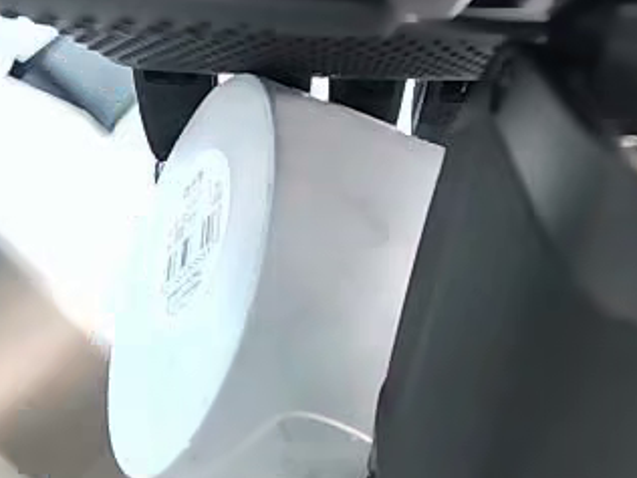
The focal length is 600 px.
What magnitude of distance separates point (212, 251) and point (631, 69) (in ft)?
0.19

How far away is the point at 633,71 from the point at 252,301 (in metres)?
0.05

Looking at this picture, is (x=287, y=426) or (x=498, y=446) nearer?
(x=498, y=446)

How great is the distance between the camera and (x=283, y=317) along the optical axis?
7.7 cm

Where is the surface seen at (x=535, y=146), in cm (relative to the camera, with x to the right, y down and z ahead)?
(1.8, -0.8, 4.9)

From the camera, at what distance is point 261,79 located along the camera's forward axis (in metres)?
0.09

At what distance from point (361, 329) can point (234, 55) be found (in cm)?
3.9

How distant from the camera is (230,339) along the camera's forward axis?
0.255 ft

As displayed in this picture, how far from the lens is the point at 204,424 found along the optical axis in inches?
3.13

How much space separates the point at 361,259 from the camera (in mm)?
81

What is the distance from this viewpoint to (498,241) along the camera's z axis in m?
0.05

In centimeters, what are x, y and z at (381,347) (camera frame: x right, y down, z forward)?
(0.8, 1.4, 8.0)

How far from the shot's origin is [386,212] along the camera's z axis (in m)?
0.09

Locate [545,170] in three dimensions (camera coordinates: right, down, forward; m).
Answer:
(0.018, -0.006, 0.048)

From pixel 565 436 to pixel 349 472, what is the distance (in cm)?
3.9

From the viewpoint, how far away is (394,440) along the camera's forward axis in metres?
0.07

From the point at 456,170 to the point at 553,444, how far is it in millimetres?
26

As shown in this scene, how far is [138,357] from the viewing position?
0.10 meters

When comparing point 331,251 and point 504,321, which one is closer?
point 504,321

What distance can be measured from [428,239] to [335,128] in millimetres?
30
